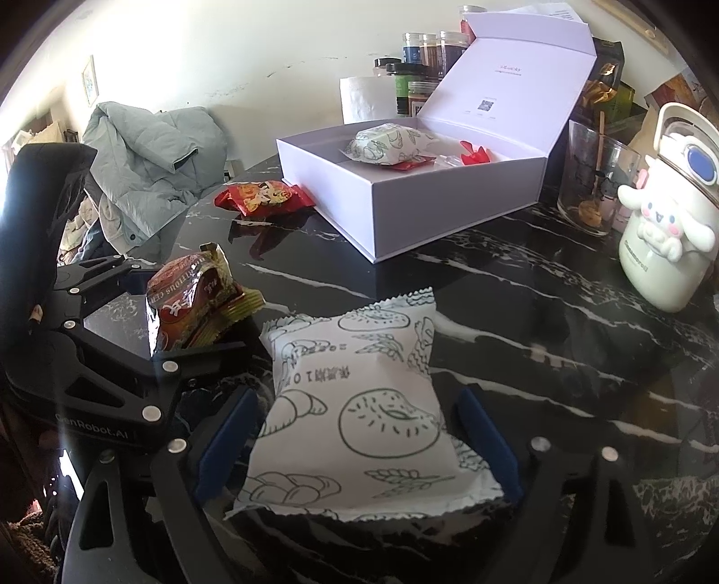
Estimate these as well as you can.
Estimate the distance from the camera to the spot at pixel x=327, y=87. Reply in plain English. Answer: It's about 53.3cm away.
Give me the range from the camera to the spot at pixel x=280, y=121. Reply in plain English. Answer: It's about 65.0cm away.
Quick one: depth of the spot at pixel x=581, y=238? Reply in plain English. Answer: Approximately 20.2cm.
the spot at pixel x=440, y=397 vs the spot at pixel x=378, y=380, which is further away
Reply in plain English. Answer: I think the spot at pixel x=440, y=397.
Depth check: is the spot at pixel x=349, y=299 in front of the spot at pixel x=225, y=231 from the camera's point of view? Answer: yep
